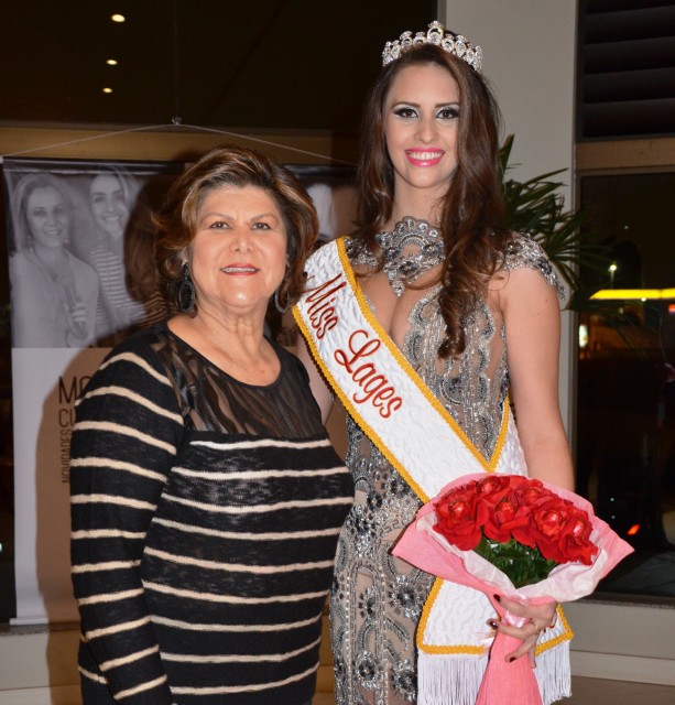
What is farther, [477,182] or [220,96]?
[220,96]

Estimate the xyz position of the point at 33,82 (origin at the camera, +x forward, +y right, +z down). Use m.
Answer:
(3.44, -1.16, -1.03)

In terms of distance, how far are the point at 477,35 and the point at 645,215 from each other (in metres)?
1.05

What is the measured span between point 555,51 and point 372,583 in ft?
8.91

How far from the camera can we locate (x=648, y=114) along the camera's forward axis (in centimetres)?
378

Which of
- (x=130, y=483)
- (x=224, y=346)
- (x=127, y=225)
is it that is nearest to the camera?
(x=130, y=483)

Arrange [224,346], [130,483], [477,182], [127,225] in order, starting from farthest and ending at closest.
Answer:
[127,225], [477,182], [224,346], [130,483]

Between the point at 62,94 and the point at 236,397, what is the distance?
2.51 metres

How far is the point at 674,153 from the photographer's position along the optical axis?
3.75 m

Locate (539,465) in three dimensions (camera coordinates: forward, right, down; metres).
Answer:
(1.71, 0.38, 0.21)

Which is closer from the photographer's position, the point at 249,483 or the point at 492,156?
the point at 249,483

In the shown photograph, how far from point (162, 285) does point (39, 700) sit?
2534 millimetres

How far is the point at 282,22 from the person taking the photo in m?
3.68

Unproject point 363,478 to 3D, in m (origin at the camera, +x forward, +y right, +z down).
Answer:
(1.74, 0.05, 0.24)

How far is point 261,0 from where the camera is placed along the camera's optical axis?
3.66m

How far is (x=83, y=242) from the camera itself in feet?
11.0

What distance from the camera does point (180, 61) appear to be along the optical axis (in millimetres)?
3588

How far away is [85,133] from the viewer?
11.5 feet

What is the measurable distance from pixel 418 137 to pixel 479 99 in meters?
0.14

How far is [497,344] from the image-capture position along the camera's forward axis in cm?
170

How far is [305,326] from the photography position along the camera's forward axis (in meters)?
1.95

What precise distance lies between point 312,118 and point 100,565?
9.16 ft

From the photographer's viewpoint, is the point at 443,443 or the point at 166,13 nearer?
the point at 443,443
